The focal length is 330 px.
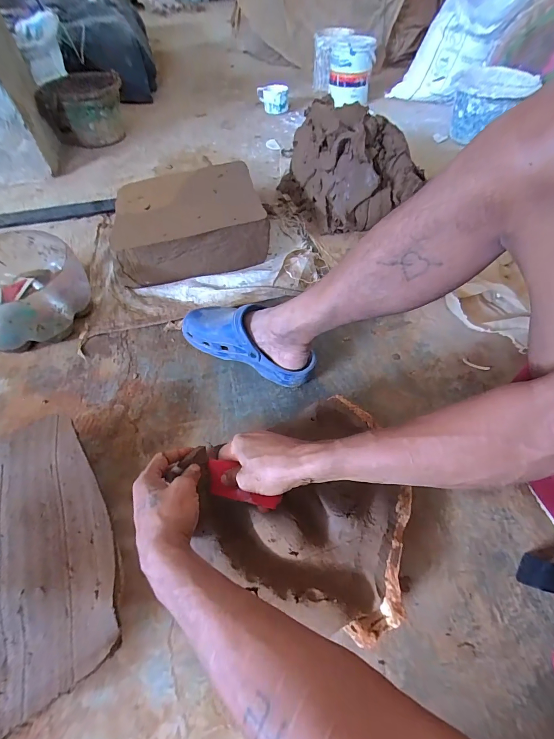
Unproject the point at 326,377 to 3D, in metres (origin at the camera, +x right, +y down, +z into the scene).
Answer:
(0.092, 0.015, 0.608)

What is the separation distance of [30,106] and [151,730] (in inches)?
61.53

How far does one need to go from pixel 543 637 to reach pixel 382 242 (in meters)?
0.508

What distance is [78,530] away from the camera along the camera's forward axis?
42.1 centimetres

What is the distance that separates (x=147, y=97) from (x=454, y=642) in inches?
82.07

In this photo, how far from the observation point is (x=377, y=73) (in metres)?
1.473

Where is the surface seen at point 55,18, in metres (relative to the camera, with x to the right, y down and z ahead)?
(-0.822, -1.305, 1.218)

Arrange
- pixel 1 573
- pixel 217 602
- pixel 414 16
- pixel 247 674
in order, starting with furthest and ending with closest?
pixel 414 16 > pixel 1 573 > pixel 217 602 > pixel 247 674

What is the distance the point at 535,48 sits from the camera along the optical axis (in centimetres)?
100.2

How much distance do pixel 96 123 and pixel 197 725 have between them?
1.537m

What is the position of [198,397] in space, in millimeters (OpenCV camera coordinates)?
(-141, 50, 586)

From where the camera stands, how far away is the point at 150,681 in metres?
0.376

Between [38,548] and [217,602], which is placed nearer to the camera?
[217,602]

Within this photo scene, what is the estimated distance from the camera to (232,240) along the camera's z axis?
2.273ft

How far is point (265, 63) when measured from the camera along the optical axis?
5.789ft

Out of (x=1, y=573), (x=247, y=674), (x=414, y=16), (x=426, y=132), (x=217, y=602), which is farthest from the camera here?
(x=414, y=16)

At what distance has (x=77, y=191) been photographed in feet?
3.398

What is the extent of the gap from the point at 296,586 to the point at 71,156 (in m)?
1.472

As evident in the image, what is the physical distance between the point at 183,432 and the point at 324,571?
0.298 meters

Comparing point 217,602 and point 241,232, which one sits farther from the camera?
point 241,232

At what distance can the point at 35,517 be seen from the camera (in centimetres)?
41.4

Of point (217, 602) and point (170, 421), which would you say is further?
point (170, 421)

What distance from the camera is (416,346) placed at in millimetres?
646
